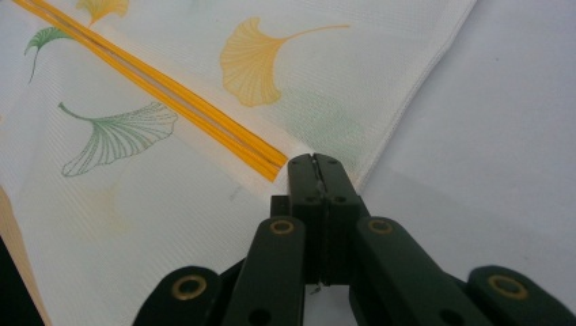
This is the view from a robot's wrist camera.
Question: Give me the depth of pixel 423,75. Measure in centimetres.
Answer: 11 centimetres

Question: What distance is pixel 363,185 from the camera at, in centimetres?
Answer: 10 centimetres

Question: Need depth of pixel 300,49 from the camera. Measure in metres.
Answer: 0.13 metres

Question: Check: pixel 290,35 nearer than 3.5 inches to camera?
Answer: No

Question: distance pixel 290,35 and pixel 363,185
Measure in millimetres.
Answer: 80 millimetres

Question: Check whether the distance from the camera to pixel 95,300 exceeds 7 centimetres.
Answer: Yes

